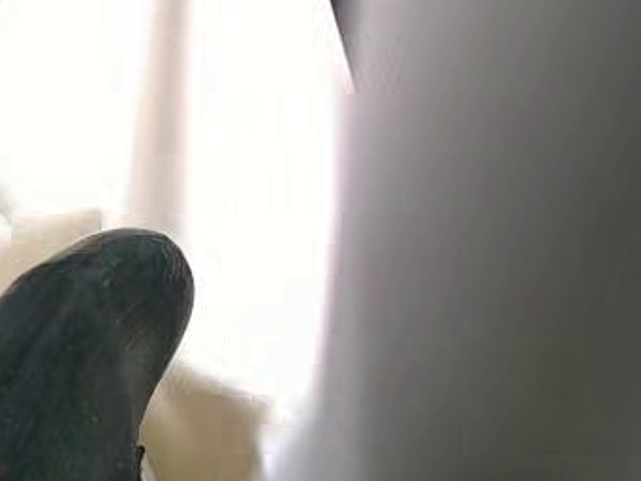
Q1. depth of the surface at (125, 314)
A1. 8.1 cm.

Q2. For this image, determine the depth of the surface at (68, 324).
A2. 7.1 cm.

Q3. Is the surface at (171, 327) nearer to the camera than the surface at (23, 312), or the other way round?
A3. The surface at (23, 312).

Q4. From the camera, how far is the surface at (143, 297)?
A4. 8.7 cm.

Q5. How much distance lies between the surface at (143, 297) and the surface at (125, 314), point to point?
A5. 0.6 cm.

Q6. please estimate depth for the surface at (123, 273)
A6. 8.5 cm.

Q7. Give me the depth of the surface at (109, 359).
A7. 7.6 cm.

